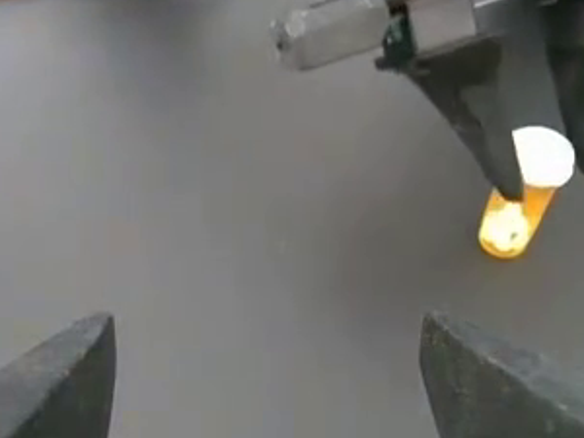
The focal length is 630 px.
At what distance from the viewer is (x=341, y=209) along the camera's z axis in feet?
1.106

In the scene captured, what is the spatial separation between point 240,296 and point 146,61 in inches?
7.71

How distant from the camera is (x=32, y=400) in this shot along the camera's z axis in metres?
0.070

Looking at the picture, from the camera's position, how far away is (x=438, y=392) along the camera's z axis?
0.101 m

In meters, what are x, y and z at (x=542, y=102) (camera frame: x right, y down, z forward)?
(0.136, -0.064, 0.372)

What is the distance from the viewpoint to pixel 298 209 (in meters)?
0.338

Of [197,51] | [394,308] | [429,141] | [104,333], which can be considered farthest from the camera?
[197,51]

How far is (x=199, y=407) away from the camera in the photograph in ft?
0.898

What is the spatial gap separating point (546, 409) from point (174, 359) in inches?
9.17

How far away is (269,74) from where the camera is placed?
0.403m

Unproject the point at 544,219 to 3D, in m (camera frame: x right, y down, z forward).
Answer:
(0.122, 0.000, 0.329)

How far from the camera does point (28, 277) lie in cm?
31.7

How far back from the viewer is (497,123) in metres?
0.260

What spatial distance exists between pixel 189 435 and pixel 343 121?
0.653 ft

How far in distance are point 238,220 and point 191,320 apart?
0.062 metres

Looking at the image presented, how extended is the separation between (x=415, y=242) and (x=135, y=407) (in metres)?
0.157

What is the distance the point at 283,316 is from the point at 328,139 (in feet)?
0.381

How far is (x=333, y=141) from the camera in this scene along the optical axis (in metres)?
0.366

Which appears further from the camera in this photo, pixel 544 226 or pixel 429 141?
pixel 429 141

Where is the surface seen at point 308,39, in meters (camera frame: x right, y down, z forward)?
(0.005, -0.061, 0.218)

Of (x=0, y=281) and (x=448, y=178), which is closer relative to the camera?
(x=0, y=281)

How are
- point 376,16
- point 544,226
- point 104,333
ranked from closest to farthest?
point 104,333 → point 376,16 → point 544,226
